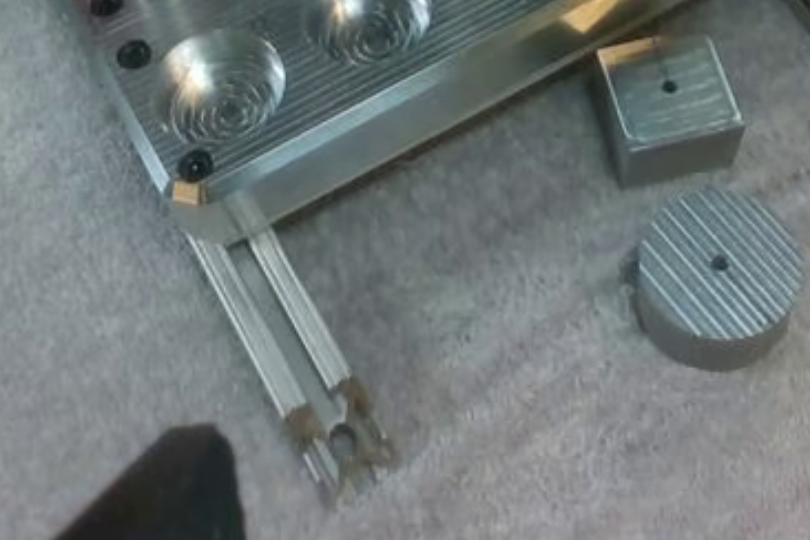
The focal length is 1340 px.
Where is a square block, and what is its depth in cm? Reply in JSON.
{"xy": [665, 98], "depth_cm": 43.6}
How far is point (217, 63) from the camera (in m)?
0.42
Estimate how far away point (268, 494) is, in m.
0.41
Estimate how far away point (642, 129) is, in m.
0.43
